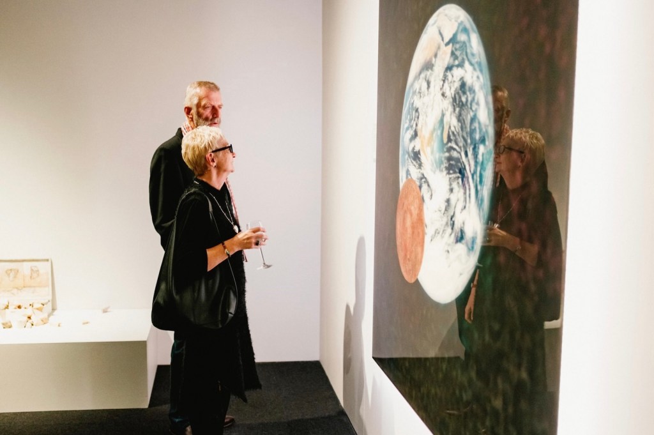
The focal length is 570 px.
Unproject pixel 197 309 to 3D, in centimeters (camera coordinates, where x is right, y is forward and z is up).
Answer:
(-51, 222, -36)

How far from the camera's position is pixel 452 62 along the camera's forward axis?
1529 mm

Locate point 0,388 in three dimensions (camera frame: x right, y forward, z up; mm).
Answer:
(-1774, 3098, -931)

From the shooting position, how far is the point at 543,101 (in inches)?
42.3

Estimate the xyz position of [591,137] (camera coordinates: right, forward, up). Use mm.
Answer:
(466, 1005, 141)

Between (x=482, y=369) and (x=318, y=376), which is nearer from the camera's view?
(x=482, y=369)

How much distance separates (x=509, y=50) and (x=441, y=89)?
0.42m

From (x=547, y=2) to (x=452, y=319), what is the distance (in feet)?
2.71

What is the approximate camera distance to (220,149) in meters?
2.30

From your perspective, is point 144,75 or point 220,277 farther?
point 144,75

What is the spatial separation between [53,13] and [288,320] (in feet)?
8.23

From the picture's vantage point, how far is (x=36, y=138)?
364 cm

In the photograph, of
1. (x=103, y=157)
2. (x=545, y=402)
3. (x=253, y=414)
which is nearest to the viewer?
(x=545, y=402)

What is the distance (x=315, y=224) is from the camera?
3.96 m

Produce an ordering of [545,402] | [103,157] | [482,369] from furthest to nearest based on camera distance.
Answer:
[103,157], [482,369], [545,402]

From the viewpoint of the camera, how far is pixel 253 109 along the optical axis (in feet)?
12.5

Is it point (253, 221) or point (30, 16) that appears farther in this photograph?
point (30, 16)

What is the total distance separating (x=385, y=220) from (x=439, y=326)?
65 cm

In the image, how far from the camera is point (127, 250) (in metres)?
3.78

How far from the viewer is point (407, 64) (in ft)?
6.29

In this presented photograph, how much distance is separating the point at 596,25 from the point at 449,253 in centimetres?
73

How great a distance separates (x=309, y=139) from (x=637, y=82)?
10.1 ft

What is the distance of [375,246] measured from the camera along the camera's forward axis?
7.72ft
